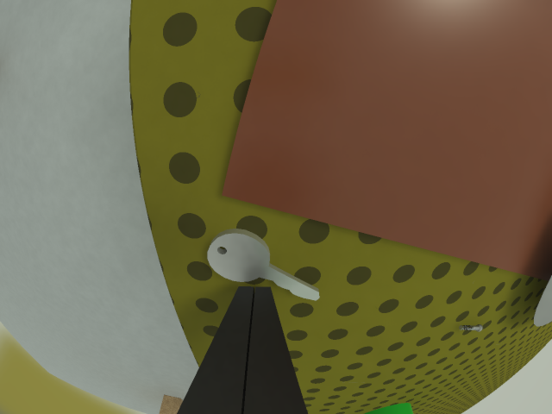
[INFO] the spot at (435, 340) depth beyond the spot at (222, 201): 56 mm
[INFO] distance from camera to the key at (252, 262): 103 mm
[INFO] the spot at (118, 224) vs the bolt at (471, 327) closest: the bolt at (471, 327)
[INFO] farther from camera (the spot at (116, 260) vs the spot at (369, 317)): the spot at (116, 260)
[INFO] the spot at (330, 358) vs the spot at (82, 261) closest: the spot at (330, 358)
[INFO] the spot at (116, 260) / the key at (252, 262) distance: 1249 mm
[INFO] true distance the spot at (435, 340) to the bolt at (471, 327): 33 mm
